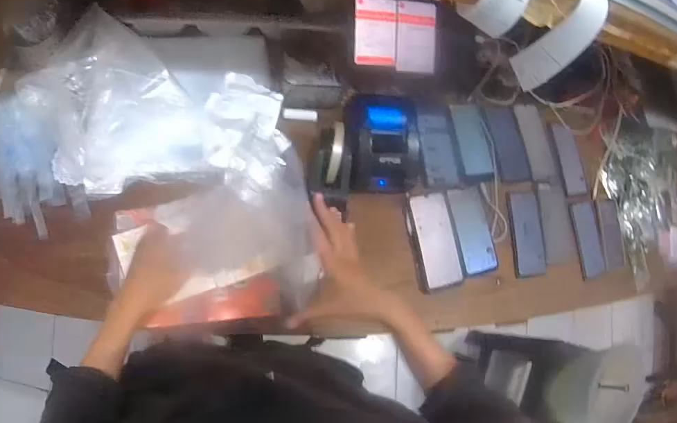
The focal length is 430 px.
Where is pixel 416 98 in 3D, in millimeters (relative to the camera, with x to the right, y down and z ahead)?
(158, -214, 805)

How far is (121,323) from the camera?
0.432m

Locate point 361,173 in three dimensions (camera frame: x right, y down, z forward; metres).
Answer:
(0.038, -0.060, 0.680)

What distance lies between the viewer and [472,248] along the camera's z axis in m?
0.743

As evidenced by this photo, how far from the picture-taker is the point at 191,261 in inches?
19.65

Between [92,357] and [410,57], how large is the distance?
0.681 metres

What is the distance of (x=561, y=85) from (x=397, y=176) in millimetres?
505

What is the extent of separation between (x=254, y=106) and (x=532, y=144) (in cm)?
59.0

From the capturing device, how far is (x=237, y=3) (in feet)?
2.263

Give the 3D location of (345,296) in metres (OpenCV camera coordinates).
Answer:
(0.010, 0.095, 0.472)

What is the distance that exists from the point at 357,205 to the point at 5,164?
0.609m

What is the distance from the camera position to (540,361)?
115.3 cm

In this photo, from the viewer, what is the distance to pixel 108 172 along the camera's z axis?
605 millimetres

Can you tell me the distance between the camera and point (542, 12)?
17.88 inches

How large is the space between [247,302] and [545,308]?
60.2 centimetres

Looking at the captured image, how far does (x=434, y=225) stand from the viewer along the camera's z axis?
0.737m

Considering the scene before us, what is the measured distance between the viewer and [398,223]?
730 millimetres
